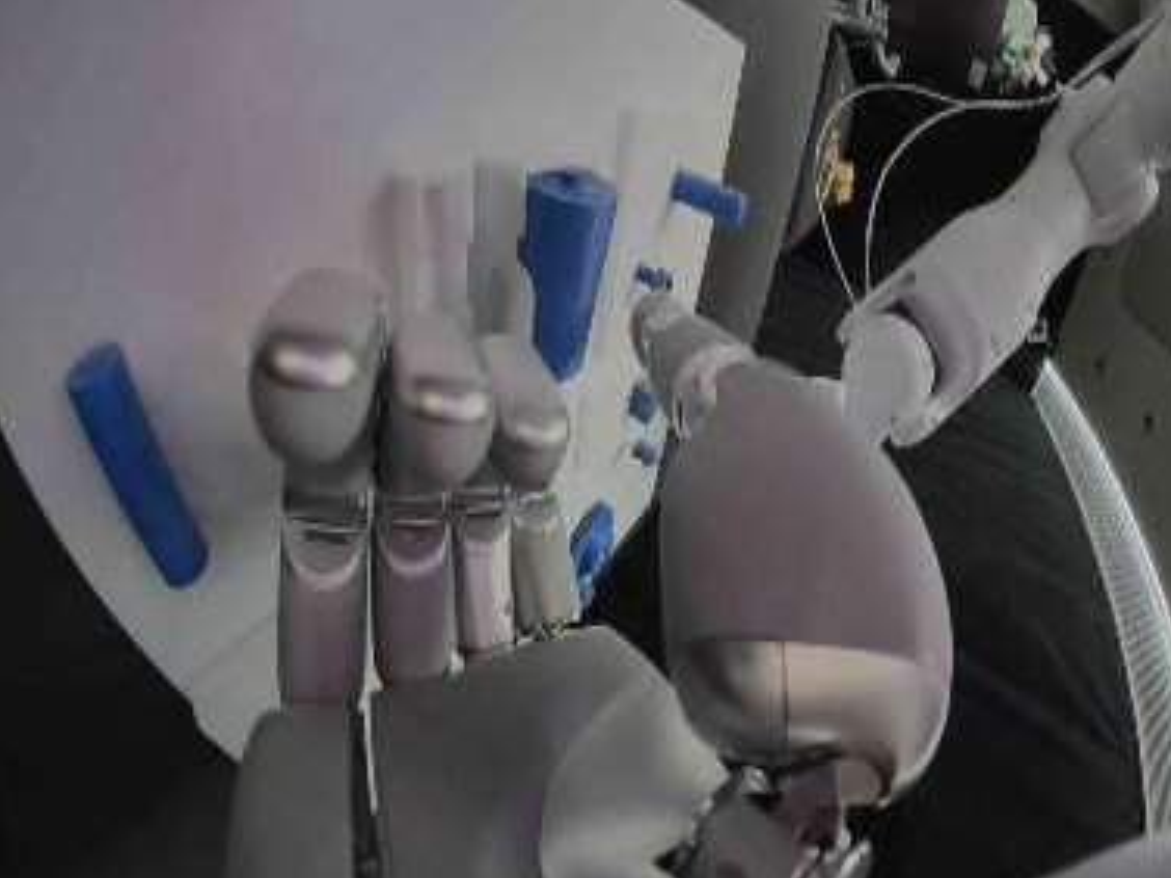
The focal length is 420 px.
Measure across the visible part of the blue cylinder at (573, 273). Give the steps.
True size ≈ 2.6 cm
Edges: (528, 269), (602, 277)
Size in pixels = sqrt((602 - 528)^2 + (277 - 269)^2) = 74 px
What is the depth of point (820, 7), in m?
0.400
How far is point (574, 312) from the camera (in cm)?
14.8
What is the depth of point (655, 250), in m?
0.251
